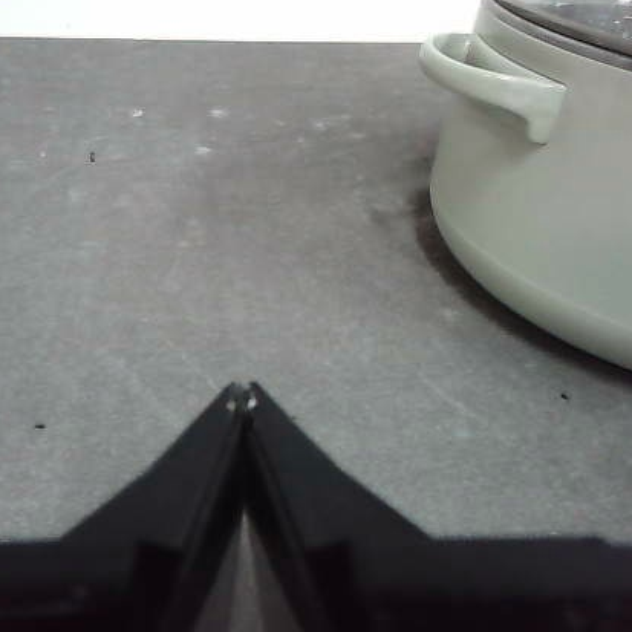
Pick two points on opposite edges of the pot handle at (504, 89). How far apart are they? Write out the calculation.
Physical span ≈ 6.3 cm
Opposite edges: (422, 44), (556, 118)
Span in the image = √((556 - 422)² + (118 - 44)²) = 153 px
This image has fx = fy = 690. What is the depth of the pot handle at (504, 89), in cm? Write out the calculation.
Depth = focal length × physical span / span in the image = 690 × 6.3 / 153 = 28.4 cm
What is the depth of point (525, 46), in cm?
28.4
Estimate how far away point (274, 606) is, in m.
0.10
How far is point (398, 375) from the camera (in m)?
0.31
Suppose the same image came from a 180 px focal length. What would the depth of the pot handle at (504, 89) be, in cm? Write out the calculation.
Depth = focal length × physical span / span in the image = 180 × 6.3 / 153 = 7.4 cm
